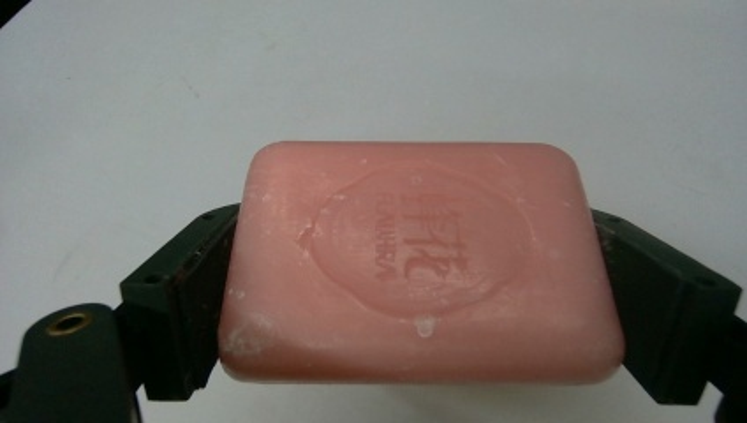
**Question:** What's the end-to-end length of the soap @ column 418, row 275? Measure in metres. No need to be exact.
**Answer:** 0.07 metres

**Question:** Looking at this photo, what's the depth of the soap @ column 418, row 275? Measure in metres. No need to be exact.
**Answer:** 0.07 metres

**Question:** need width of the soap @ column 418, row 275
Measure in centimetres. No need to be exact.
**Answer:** 5 centimetres

